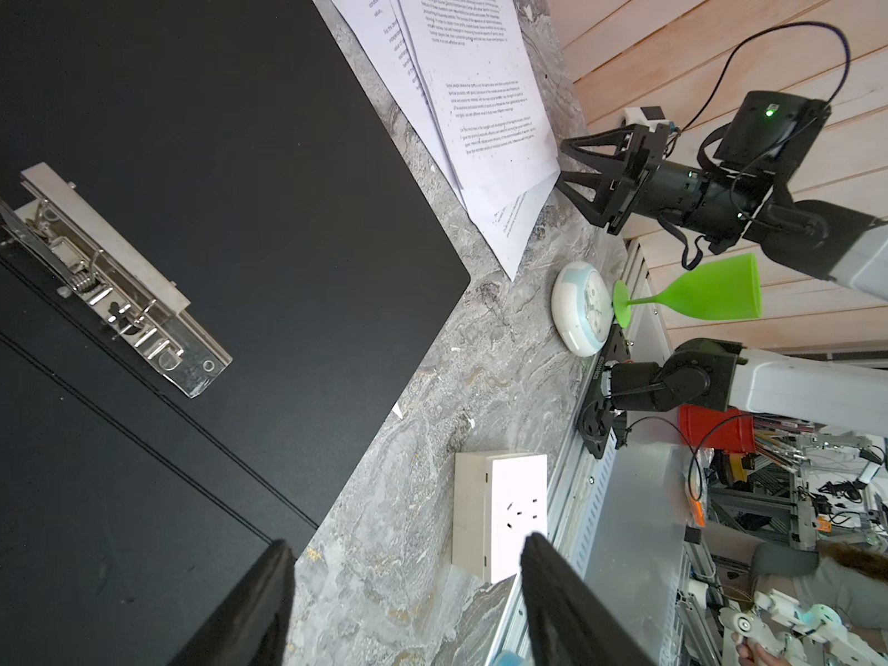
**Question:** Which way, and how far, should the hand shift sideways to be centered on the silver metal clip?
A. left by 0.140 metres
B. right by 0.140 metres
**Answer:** A

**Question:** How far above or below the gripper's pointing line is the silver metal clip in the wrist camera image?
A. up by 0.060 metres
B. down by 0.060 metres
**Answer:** A

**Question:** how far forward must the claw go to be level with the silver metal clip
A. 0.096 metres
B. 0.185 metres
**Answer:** A

